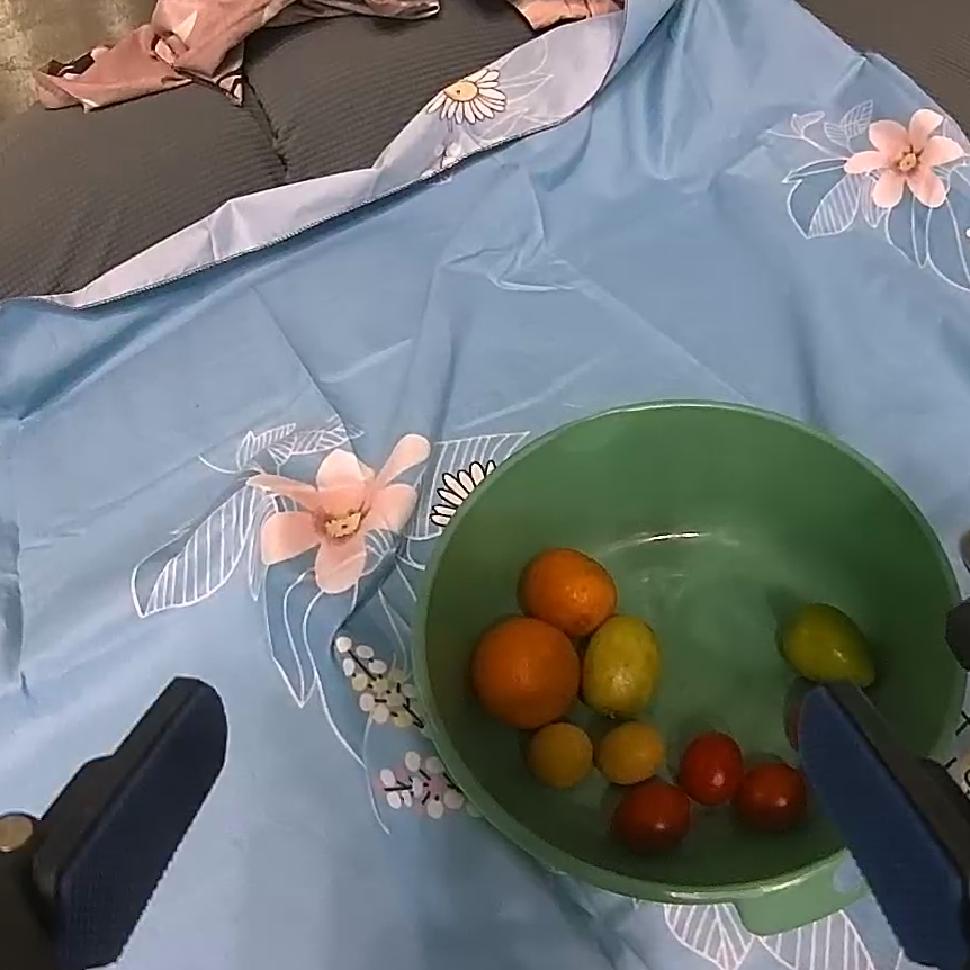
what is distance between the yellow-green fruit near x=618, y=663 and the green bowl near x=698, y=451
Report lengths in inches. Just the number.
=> 4.0
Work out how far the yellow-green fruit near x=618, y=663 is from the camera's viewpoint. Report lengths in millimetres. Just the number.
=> 269
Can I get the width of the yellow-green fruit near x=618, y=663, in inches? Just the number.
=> 1.2
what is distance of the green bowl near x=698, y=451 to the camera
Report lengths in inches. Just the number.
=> 11.9
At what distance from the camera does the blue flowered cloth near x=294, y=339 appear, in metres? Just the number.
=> 0.461
